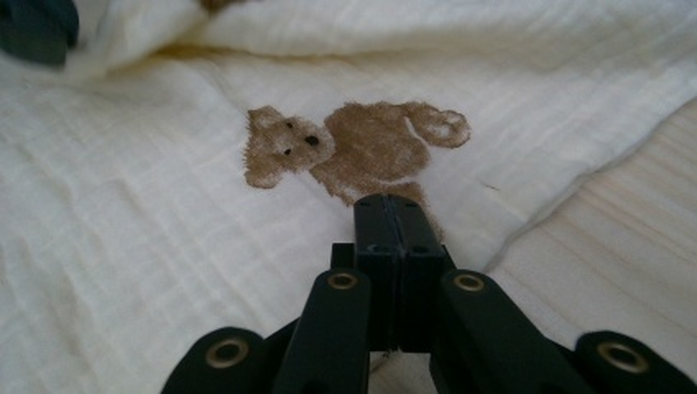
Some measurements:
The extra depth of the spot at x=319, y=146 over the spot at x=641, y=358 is 7.6 cm.
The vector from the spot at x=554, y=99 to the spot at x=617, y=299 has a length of 7.5 cm.
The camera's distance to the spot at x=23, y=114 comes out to 14.1 cm.
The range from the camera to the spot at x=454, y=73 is 14.3 cm.
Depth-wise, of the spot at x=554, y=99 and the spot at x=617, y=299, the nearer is the spot at x=617, y=299.
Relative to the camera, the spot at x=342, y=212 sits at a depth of 11.9 cm.
